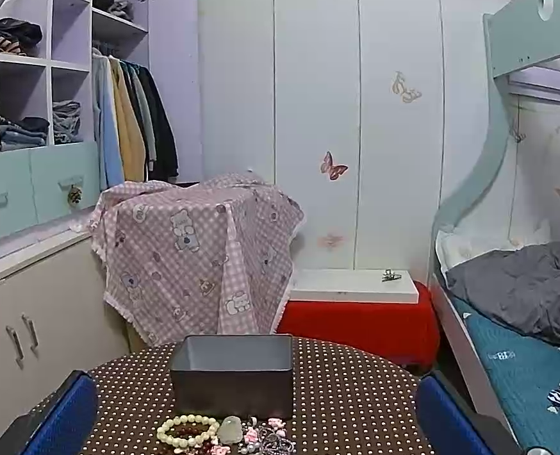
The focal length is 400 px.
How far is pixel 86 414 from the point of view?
9.4 cm

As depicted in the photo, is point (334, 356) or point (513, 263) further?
point (513, 263)

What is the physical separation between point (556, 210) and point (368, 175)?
1.02 metres

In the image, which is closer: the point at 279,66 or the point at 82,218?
the point at 82,218

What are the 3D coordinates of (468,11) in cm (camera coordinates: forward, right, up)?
(154.6, 91.5, 105.3)

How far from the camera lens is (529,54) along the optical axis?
45.66 inches

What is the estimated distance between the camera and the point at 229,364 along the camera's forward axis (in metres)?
0.45

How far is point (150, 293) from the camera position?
1262 millimetres

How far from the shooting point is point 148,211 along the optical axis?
1.21 meters

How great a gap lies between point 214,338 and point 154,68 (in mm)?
1612

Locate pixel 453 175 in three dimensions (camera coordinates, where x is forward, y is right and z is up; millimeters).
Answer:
(1738, 822, 258)

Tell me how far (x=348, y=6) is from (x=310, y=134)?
0.66 metres

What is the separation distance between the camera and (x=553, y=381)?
846 millimetres

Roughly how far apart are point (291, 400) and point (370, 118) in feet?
5.09

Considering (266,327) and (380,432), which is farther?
(266,327)

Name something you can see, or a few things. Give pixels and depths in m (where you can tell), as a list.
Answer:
- cloth-covered stand (192, 251): 1.209 m
- cream bead bracelet (187, 429)
- pale stone (232, 429): 0.404 m
- dark grey open box (234, 374): 0.414 m
- red box (359, 315): 1.589 m

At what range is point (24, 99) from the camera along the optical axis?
3.521 ft

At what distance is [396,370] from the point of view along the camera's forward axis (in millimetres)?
523
